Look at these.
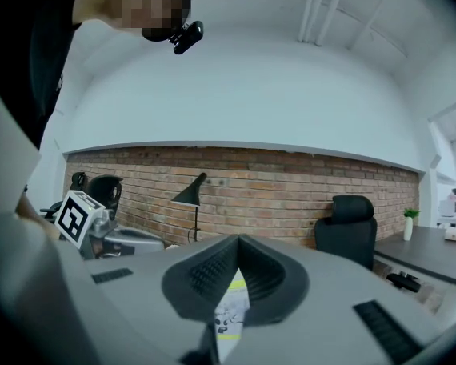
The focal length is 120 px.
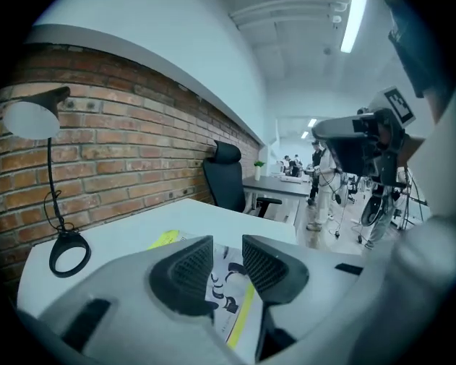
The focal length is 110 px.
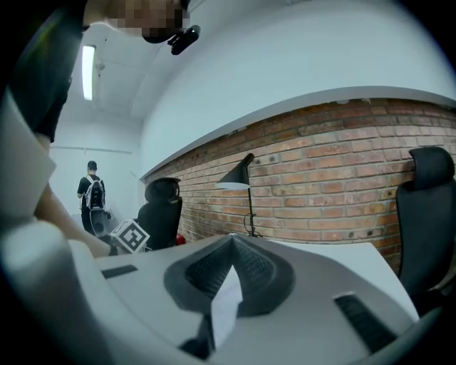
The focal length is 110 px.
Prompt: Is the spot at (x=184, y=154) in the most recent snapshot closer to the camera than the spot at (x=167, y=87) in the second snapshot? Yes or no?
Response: no

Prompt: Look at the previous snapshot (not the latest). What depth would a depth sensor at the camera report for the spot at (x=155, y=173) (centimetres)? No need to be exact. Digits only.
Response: 48

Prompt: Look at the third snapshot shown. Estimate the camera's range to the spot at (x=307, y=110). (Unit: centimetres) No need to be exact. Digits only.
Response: 44

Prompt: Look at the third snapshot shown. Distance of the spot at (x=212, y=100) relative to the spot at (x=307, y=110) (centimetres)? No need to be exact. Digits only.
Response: 60

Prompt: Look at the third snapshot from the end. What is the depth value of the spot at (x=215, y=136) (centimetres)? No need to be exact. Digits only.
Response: 66

